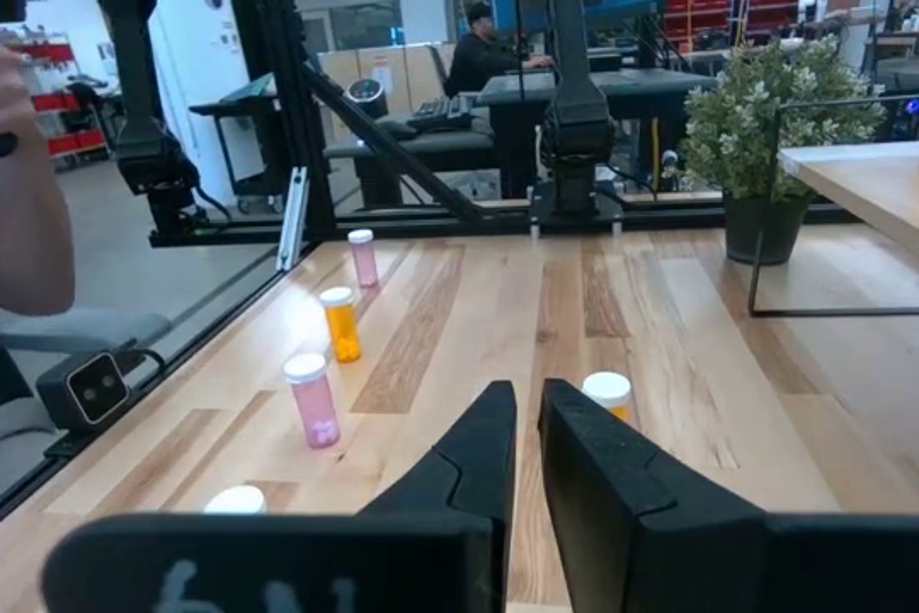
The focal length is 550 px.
If the white cap at (237, 494) were moved to exactly where the orange medicine bottle at (336, 298) is, would it look bigger in the photo? No.
If the orange medicine bottle at (336, 298) gets picked up only if it is not closer to the camera than the white cap at (237, 494), does the orange medicine bottle at (336, 298) get picked up? Yes.
What sign is the white cap at (237, 494)'s horizontal offset from centre if rightward counts as positive, positive or negative? Negative.
If the photo were a map with north at the top, would the orange medicine bottle at (336, 298) be south of the white cap at (237, 494)? No.
